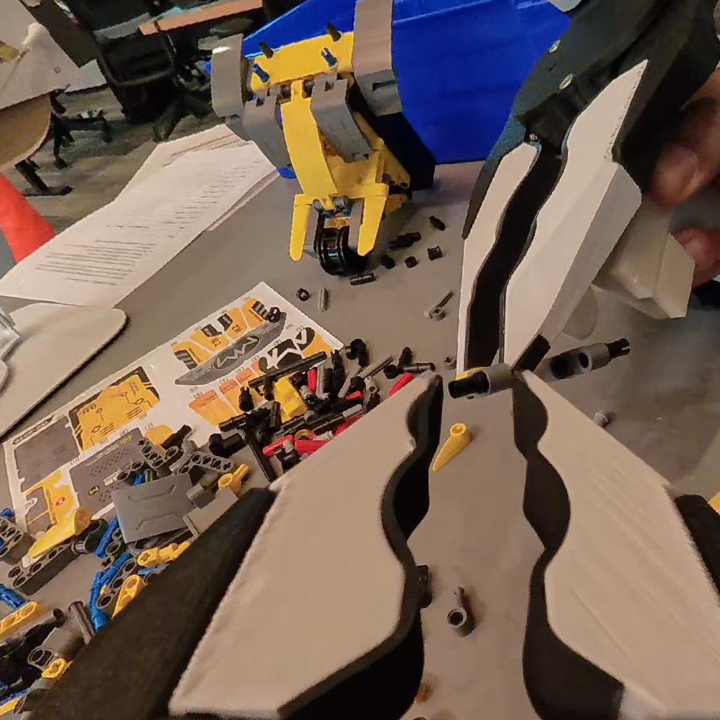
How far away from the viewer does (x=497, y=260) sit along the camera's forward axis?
18.8 centimetres

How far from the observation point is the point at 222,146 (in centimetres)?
76.4

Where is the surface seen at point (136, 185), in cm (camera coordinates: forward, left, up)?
(75.6, 23.6, 18.7)

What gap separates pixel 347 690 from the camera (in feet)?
0.21

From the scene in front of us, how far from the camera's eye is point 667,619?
0.207 feet

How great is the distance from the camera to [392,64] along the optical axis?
1.100ft

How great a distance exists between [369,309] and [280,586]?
11.60 inches

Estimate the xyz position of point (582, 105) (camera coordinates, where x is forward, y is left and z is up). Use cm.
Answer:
(20.0, -7.9, 8.6)

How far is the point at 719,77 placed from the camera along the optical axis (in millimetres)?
197

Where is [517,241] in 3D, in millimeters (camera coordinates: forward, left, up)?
(194, -55, 39)

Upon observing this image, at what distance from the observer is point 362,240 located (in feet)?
1.25

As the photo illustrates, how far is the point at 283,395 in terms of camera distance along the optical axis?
32.2cm

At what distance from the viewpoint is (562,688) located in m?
0.06
